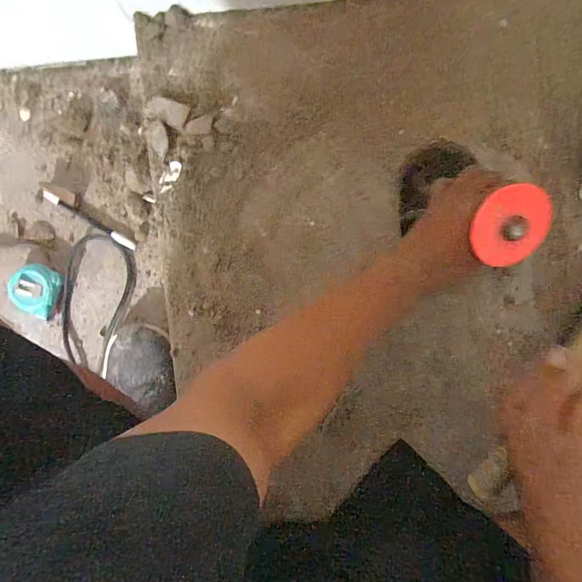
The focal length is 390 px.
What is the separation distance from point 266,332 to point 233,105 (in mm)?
282

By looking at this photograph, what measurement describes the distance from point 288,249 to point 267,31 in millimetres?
266

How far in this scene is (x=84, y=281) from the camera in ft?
1.868

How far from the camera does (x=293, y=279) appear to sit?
1.618ft

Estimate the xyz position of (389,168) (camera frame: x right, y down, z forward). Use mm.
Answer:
(122, -152, 488)

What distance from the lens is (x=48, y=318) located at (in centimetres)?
54.9

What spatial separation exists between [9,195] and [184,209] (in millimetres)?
285

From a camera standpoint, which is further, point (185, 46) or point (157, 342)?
point (157, 342)

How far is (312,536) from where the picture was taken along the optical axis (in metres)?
0.414

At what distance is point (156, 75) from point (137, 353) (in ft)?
1.166

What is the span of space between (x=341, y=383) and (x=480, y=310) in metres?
0.197

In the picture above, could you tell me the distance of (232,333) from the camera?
0.488 meters

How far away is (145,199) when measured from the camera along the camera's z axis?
1.822 feet

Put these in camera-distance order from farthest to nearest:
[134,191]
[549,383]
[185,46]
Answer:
[134,191], [185,46], [549,383]

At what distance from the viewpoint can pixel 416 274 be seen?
1.644ft

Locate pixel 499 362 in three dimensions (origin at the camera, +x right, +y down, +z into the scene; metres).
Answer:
(0.259, 0.088, 0.488)

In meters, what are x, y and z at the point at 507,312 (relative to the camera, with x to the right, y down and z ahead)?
(0.271, 0.027, 0.492)

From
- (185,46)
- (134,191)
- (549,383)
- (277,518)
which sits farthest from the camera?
(134,191)

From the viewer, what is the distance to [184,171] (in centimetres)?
48.1

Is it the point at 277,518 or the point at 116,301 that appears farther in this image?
the point at 116,301

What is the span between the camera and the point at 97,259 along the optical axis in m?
0.570

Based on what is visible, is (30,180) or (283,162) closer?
(283,162)

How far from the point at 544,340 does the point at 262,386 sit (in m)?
0.352
